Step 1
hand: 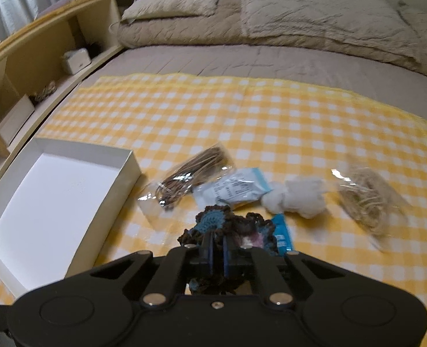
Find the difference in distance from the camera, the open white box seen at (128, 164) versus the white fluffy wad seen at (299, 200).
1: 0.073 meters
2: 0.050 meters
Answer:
1
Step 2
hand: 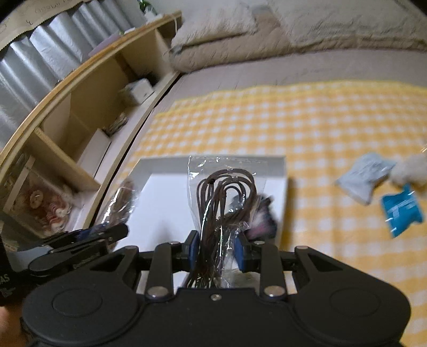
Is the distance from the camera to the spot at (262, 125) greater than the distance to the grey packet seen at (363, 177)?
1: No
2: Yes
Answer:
2
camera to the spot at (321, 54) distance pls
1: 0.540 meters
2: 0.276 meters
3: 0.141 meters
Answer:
1
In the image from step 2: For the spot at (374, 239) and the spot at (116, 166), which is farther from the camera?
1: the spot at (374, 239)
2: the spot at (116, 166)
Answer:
2
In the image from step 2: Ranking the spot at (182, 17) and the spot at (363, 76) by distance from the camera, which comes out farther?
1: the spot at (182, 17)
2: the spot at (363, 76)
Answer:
1
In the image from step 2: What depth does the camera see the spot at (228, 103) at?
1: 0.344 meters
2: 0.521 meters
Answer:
2
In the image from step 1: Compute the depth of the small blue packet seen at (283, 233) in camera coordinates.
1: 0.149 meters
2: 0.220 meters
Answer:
2
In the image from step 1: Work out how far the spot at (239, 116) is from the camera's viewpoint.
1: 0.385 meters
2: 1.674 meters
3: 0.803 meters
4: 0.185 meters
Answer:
1
